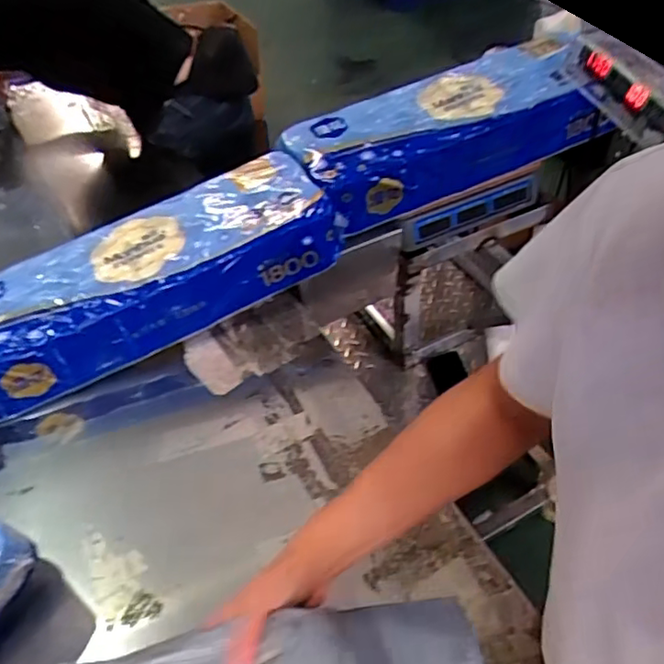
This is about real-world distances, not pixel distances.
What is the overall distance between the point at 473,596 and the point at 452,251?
0.663 m

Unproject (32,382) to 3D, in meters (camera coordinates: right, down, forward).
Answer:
(-0.433, 0.074, 0.897)

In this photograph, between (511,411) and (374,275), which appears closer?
(511,411)

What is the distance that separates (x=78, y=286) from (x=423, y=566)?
0.625m

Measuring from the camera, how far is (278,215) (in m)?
0.955

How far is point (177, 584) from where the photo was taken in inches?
29.08

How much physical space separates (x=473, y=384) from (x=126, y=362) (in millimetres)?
620

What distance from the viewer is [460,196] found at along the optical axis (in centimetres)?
113.5

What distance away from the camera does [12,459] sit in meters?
0.899

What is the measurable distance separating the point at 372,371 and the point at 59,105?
3.846ft

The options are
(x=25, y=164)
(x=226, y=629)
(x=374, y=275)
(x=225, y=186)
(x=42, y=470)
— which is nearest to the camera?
(x=226, y=629)

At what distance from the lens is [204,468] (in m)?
0.847

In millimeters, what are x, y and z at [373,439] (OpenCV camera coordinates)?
(58, 151, 868)

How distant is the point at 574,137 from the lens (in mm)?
1170

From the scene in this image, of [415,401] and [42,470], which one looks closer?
[42,470]

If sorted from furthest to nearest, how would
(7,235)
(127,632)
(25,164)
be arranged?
1. (25,164)
2. (7,235)
3. (127,632)

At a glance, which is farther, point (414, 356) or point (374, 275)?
point (414, 356)

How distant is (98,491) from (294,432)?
0.275 m

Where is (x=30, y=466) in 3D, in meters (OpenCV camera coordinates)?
(-0.427, 0.190, 0.878)

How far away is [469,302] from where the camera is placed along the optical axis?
152.7 centimetres

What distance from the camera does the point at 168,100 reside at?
136.0cm

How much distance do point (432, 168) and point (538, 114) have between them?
23.1 cm

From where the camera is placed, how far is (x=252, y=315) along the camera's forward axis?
1.056 m
